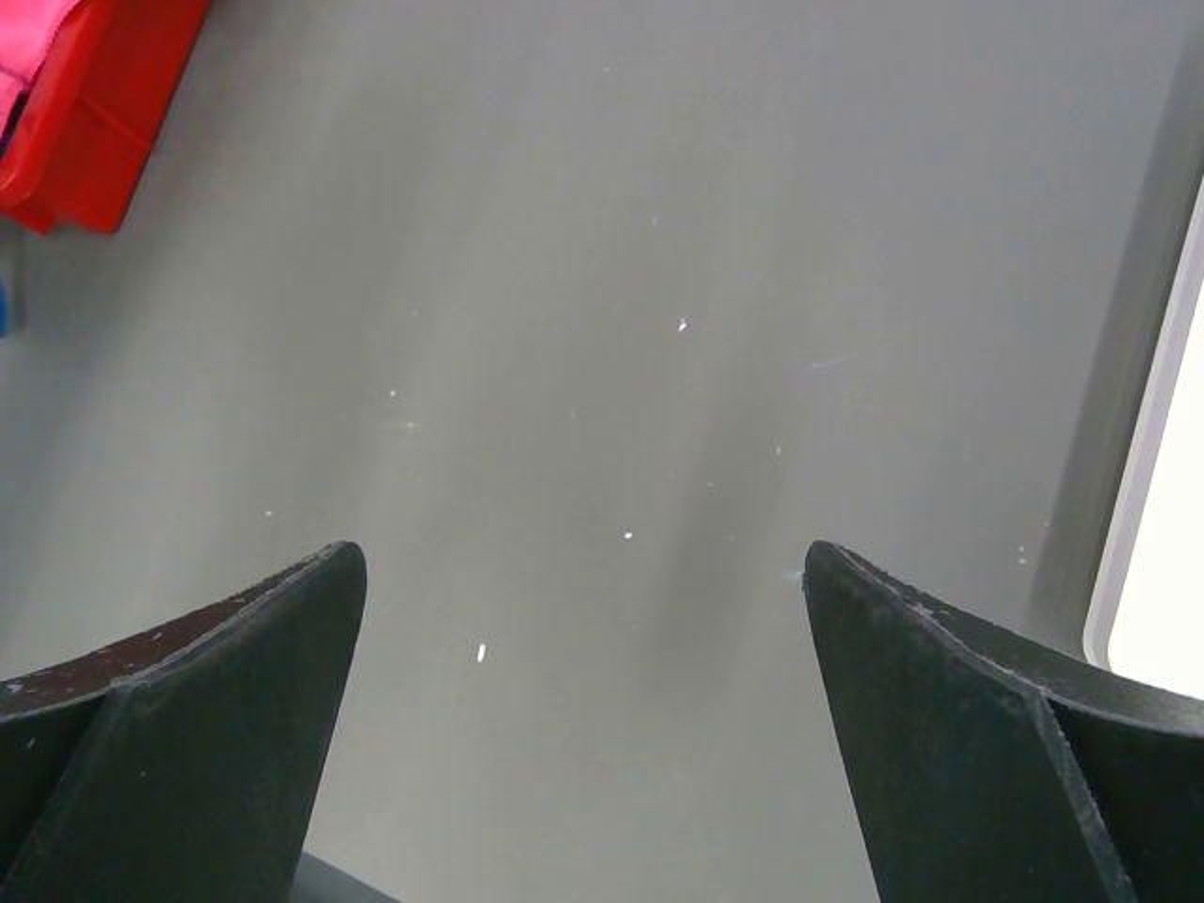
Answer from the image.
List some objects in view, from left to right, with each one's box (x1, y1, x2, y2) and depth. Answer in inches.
red plastic bin: [0, 0, 211, 233], 16.3 in
white board: [1084, 190, 1204, 698], 10.8 in

